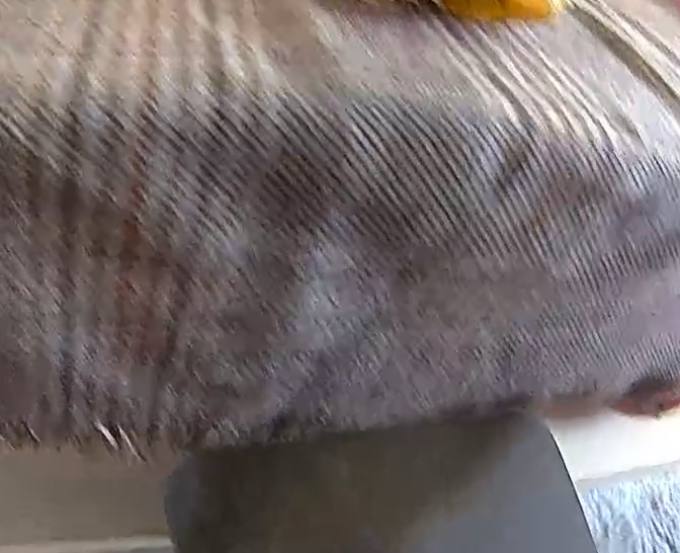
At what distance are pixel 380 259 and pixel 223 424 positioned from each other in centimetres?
9.6

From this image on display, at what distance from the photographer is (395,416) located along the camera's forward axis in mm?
271

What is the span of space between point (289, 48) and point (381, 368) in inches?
4.92

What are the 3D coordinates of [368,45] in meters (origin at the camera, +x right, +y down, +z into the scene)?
(0.011, -0.070, 0.179)

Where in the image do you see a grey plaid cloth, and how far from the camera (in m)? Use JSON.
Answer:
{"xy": [61, 151], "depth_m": 0.133}

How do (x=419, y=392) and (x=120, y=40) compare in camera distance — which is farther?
(x=419, y=392)

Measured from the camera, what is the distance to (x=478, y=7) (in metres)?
0.212

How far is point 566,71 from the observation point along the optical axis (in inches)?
8.54

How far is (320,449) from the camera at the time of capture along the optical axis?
25.7 centimetres

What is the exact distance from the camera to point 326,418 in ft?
0.828

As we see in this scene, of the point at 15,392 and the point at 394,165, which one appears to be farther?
the point at 15,392

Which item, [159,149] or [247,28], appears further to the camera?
[247,28]

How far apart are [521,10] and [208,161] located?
0.128m

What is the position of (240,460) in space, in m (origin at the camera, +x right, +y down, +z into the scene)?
(-0.040, 0.075, 0.244)

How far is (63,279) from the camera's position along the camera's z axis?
0.158m

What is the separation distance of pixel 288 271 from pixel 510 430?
6.41 inches

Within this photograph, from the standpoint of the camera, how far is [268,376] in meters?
0.217

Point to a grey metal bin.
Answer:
(414, 516)

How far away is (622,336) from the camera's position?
0.279m
